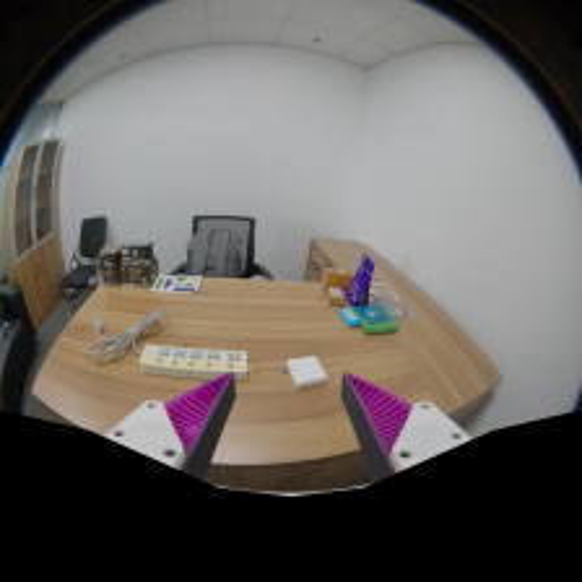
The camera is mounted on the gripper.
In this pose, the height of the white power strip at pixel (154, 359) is thirty-six millimetres.
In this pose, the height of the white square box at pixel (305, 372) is twenty-six millimetres.
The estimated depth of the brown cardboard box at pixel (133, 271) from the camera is seven hundred ten millimetres.
